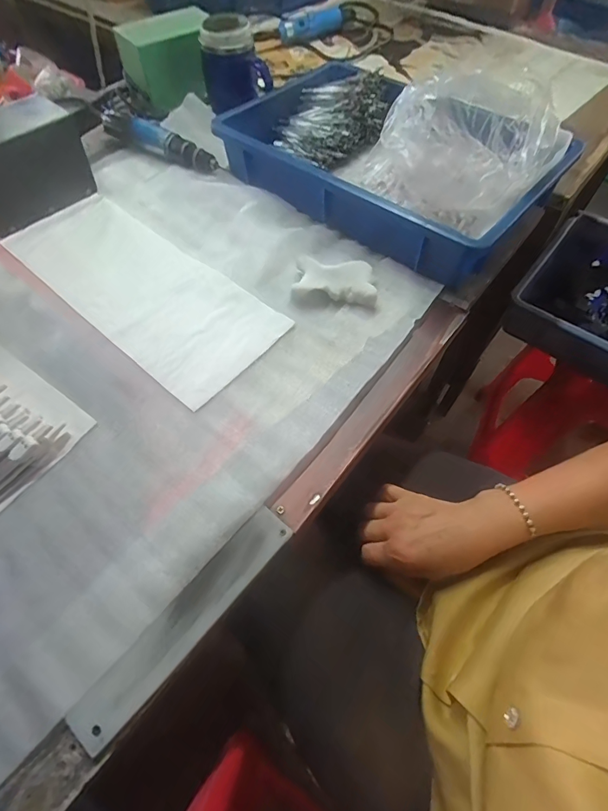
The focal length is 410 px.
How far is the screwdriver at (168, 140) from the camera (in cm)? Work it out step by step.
Edge pixels: (101, 118), (220, 165)
True size across the view ≈ 20.2 cm
Apparent size = √((220 − 101)² + (165 − 118)²) = 128 px
Distance = focal length × true size / apparent size = 410 × 20.2 / 128 = 64.7 cm
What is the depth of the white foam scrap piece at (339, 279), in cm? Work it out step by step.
Edge pixels: (292, 285), (377, 299)
True size across the view ≈ 10.4 cm
Apparent size = √((377 − 292)² + (299 − 285)²) = 86 px
Distance = focal length × true size / apparent size = 410 × 10.4 / 86 = 49.6 cm
